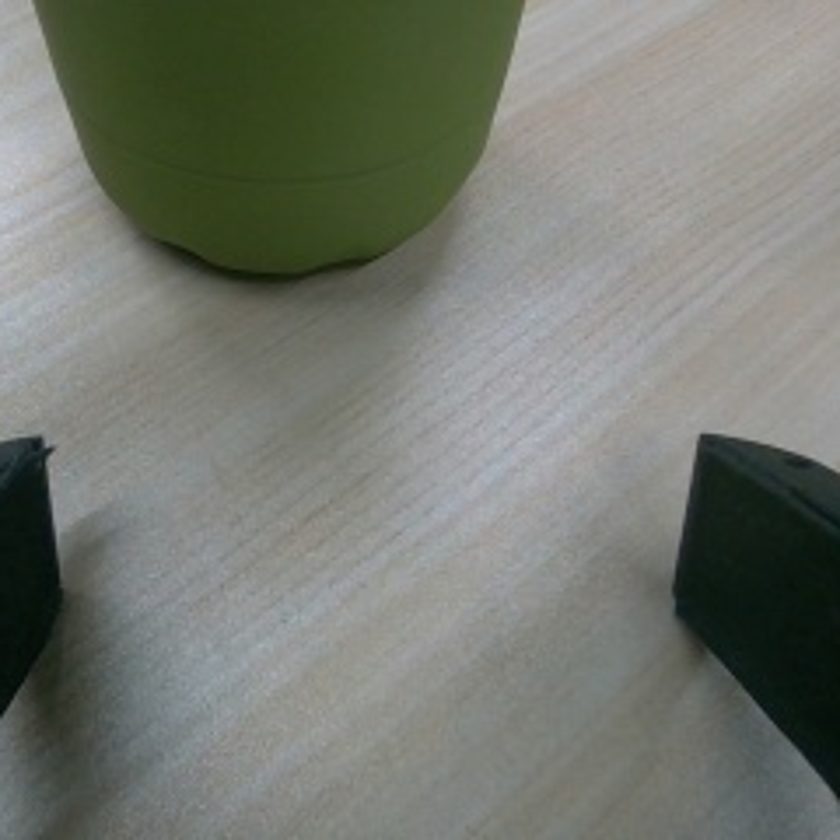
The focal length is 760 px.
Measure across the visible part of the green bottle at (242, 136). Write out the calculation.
Actual span ≈ 6.1 cm
Edges: (78, 136), (484, 136)
Apparent span = 484 − 78 = 406 px
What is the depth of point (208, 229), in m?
0.12
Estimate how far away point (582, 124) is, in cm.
14.6
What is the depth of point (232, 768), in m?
0.09
